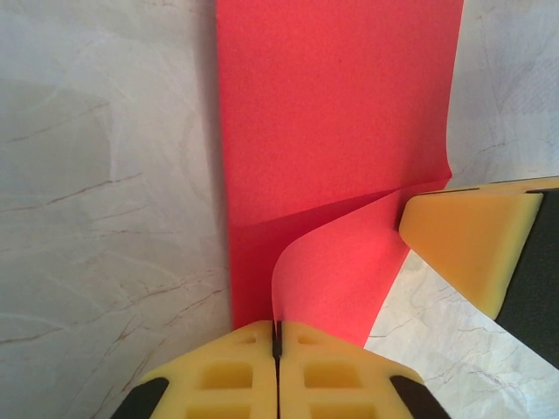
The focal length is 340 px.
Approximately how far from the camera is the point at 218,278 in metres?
0.08

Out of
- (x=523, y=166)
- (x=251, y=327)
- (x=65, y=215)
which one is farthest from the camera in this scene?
(x=523, y=166)

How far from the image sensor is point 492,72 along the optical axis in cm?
14.2

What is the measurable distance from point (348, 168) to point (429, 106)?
1.72 inches

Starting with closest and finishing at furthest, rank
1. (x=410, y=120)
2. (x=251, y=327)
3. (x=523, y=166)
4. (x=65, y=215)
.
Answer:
1. (x=65, y=215)
2. (x=251, y=327)
3. (x=410, y=120)
4. (x=523, y=166)

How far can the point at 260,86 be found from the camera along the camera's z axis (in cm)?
8.1

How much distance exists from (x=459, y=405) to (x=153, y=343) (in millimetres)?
174

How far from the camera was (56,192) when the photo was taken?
0.06m

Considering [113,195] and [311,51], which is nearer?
[113,195]

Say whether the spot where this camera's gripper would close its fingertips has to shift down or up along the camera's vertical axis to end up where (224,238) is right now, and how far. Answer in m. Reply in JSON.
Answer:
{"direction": "up", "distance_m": 0.028}

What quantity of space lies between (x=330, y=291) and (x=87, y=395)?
6.7 centimetres

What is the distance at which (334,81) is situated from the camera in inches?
3.69

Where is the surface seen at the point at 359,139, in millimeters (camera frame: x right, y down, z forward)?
(25, -21, 102)

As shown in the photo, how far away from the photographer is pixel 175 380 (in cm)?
6.2

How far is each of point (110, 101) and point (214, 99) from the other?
2.1cm

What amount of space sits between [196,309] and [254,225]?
0.080 ft

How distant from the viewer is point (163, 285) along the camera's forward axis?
7.6cm

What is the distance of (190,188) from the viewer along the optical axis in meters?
0.08

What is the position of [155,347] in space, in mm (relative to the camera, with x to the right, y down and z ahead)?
(-27, 31, 77)

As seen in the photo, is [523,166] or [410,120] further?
[523,166]

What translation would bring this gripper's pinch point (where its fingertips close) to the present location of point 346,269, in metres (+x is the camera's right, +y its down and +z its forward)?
(0.022, -0.017, 0.015)

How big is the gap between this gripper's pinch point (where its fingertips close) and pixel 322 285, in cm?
2.1

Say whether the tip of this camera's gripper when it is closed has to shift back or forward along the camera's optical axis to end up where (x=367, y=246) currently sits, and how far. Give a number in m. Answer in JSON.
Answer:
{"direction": "forward", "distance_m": 0.019}

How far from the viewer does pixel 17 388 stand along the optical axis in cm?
6.3

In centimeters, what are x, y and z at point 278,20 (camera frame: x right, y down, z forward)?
(0.1, -4.5, 8.1)

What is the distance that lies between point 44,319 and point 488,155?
169mm
